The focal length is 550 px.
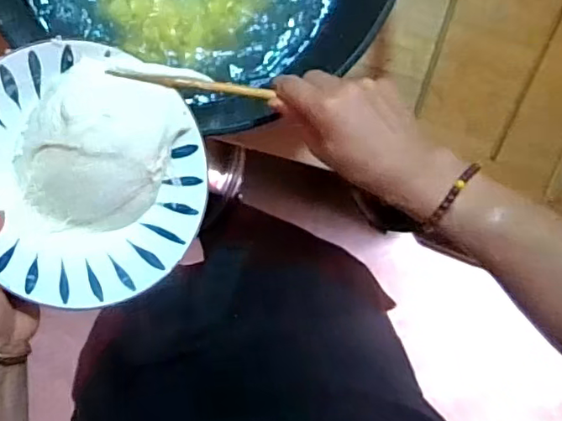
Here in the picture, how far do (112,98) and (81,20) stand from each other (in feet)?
0.539

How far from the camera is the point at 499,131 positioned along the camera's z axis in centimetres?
77.1

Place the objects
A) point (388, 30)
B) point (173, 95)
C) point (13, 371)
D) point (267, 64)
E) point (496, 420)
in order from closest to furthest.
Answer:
point (13, 371)
point (173, 95)
point (267, 64)
point (388, 30)
point (496, 420)

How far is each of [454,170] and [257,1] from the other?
26.7 cm

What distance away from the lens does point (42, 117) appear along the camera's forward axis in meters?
0.382

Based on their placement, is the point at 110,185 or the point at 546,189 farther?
the point at 546,189

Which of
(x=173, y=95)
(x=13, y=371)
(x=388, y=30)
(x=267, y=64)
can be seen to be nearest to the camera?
(x=13, y=371)

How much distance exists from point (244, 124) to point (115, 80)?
0.386ft

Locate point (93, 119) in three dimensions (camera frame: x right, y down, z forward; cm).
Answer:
(-13.7, -6.7, 38.4)

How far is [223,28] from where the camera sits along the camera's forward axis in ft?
1.782

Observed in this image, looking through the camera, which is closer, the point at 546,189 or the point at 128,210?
the point at 128,210

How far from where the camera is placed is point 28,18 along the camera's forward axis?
0.488 m

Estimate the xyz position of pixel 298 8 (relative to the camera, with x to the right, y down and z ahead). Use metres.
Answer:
(0.014, -0.201, 0.557)

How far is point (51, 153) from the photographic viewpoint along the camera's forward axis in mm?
383

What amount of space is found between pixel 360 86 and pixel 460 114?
37.0 centimetres

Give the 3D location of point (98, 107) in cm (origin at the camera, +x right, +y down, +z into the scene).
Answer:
(-13.4, -7.6, 38.7)

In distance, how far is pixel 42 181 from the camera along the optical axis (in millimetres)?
395

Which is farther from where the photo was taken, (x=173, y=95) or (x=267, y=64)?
(x=267, y=64)

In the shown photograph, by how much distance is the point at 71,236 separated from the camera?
0.422m

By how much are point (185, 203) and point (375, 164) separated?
5.81 inches

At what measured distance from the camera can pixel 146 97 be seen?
0.406m

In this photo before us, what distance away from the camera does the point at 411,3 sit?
736mm

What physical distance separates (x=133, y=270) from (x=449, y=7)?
0.550 m
